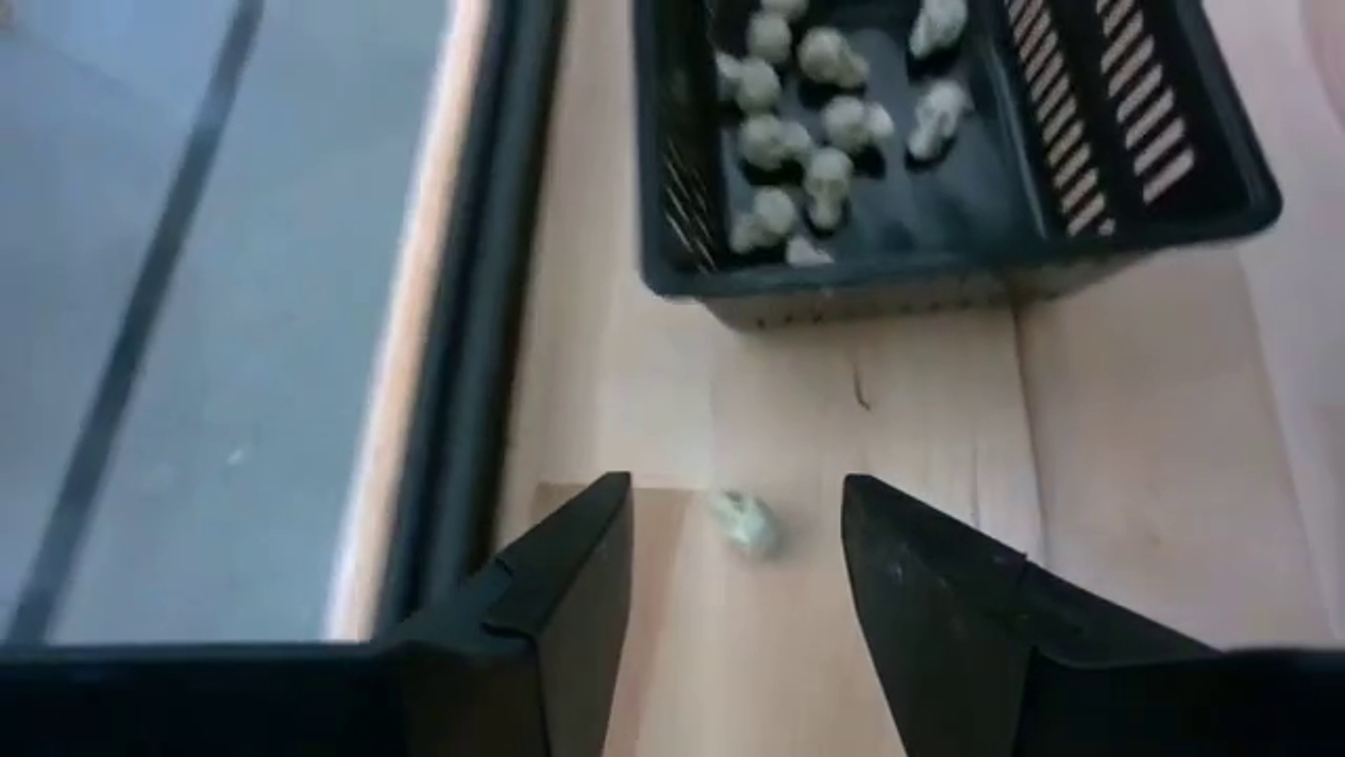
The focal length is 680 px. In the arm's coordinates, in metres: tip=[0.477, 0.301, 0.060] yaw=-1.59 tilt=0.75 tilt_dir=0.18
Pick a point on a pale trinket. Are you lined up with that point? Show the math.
Pale trinket: pixel (740, 522)
Going straight down, the gripper lands at: (765, 551)
Gap right in the picture: about -0.005 m
Gap up in the picture: about 0.007 m
Picture right, in the arm's axes = (cos(yaw), sin(yaw)) = (cos(-1.59), sin(-1.59)) = (-0.019, -1.000)
Picture up, in the arm's axes = (-sin(yaw), cos(yaw)) = (1.000, -0.019)
Move = gap right * picture right + gap up * picture up = -0.005 * (-0.019, -1.000) + 0.007 * (1.000, -0.019) = (0.007, 0.005) m
New position = tip + move = (0.477, 0.301) + (0.007, 0.005) = (0.484, 0.306) m
Distance to move = sqrt(0.007^2 + 0.005^2) = 0.009 m
Lined up (within 0.02 m)? 0.009 < 0.02, so yes
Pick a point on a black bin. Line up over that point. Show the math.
Black bin: pixel (1177, 200)
Going straight down, the gripper lands at: (765, 551)
Gap right in the picture: about 0.087 m
Gap up in the picture: about 0.061 m
Picture right, in the arm's axes = (cos(yaw), sin(yaw)) = (cos(-1.59), sin(-1.59)) = (-0.019, -1.000)
Picture up, in the arm's axes = (-sin(yaw), cos(yaw)) = (1.000, -0.019)
Move = gap right * picture right + gap up * picture up = 0.087 * (-0.019, -1.000) + 0.061 * (1.000, -0.019) = (0.059, -0.088) m
New position = tip + move = (0.477, 0.301) + (0.059, -0.088) = (0.536, 0.213) m
Distance to move = sqrt(0.059^2 + (-0.088)^2) = 0.106 m
Lined up before moving (within 0.02 m)? 0.106 >= 0.02, so no
